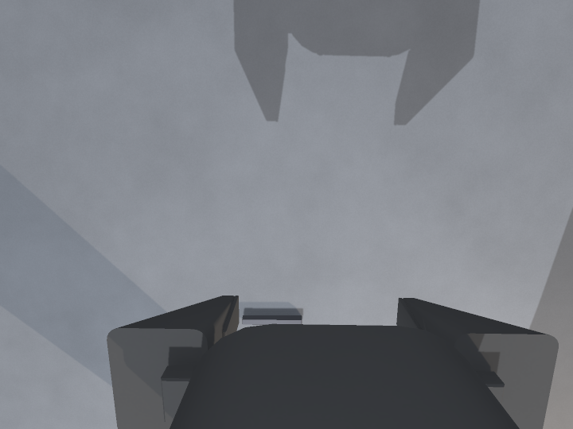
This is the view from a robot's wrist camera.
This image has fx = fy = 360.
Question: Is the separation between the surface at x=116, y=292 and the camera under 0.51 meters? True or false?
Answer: True

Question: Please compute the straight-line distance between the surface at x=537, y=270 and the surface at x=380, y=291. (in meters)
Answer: Roughly 0.10 meters

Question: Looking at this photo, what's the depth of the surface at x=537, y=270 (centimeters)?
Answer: Roughly 22 centimeters

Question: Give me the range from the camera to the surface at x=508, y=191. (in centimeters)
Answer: Roughly 21 centimeters

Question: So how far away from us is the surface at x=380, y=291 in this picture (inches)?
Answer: Roughly 9 inches

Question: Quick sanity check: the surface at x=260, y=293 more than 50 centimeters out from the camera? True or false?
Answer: False

